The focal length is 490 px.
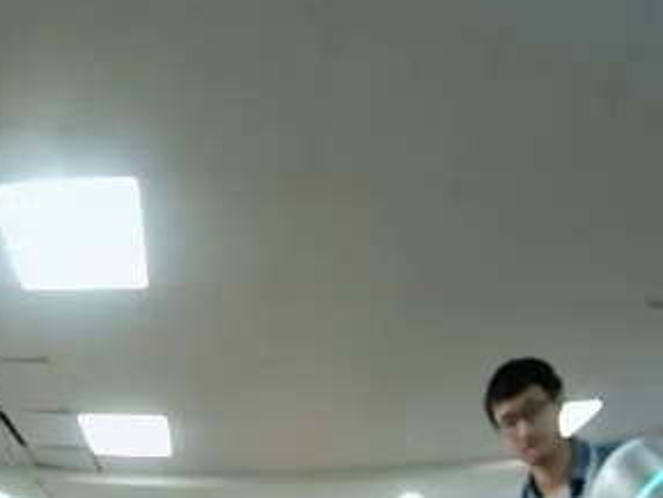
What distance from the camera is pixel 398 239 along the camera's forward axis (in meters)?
2.135

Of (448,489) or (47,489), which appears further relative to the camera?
(448,489)

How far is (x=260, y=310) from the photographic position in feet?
7.548

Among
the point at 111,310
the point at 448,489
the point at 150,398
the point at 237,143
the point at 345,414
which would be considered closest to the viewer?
the point at 237,143

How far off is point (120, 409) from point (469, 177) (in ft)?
7.877

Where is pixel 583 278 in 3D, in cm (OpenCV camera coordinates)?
(147.5, 10.0, 254.3)

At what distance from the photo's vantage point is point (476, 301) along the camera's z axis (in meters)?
2.531

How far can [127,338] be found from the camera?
2.261m

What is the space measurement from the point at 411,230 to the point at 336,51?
0.875 m

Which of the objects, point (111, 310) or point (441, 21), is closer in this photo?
point (441, 21)

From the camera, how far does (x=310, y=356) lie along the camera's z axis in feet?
8.606

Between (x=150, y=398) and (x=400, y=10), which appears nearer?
(x=400, y=10)

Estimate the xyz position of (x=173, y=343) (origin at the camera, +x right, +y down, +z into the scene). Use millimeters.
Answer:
(-801, 476, 2345)

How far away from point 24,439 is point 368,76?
3.264 m

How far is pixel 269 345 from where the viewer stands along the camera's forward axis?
2.488 metres

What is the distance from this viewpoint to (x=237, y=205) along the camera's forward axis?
1.854 metres

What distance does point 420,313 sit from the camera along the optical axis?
8.270ft

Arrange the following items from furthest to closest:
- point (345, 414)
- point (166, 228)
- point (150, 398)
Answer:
point (345, 414)
point (150, 398)
point (166, 228)

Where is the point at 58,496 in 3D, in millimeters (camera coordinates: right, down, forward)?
(-2304, 2144, 3326)

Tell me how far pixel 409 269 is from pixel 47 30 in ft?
5.832

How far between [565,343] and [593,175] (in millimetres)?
1414

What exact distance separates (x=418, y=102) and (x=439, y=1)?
389 mm

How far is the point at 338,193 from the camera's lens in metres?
1.908
